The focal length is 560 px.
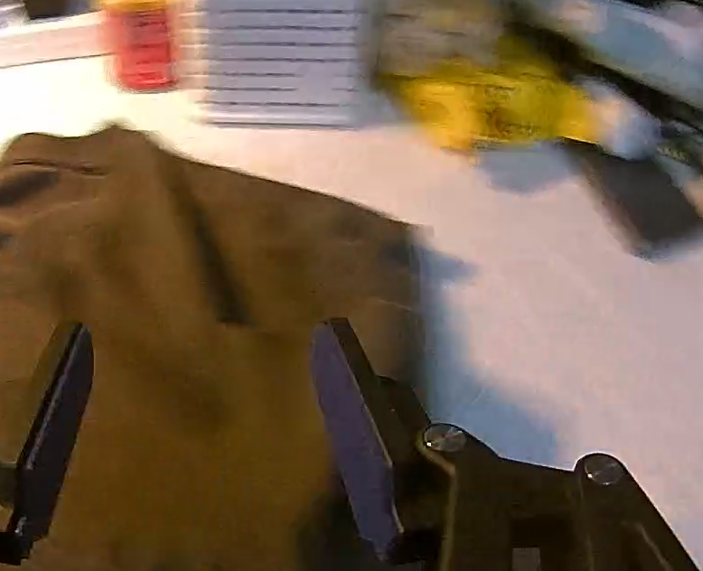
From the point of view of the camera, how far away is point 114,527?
0.520 ft

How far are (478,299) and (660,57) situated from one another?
0.543 ft

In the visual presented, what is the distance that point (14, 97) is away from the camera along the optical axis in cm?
28.1

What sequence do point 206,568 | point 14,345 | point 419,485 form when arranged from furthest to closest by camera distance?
point 14,345 > point 206,568 > point 419,485

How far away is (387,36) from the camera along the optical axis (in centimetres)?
26.2

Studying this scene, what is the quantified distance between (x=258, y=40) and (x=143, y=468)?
199 mm

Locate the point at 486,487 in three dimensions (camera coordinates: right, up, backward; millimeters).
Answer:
(21, -30, -77)

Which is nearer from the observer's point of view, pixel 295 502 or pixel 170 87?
pixel 295 502

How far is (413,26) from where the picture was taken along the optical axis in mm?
256

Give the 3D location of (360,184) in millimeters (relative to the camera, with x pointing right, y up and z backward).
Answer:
(5, 48, -269)

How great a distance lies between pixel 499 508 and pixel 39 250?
0.205m

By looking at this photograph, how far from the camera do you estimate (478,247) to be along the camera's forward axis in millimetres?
252

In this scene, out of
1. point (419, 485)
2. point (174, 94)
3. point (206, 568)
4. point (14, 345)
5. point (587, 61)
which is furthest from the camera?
point (174, 94)

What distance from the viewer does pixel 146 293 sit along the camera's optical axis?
0.202 m

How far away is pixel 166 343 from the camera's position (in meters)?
0.194

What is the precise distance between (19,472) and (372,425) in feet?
0.178

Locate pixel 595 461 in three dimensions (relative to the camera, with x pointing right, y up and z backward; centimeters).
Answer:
(4.1, -2.9, -8.2)

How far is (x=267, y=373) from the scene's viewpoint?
19.4 centimetres

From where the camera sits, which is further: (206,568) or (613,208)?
(613,208)

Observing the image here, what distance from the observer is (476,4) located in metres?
0.248

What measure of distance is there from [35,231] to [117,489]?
0.376ft

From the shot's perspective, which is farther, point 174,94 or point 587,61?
point 174,94
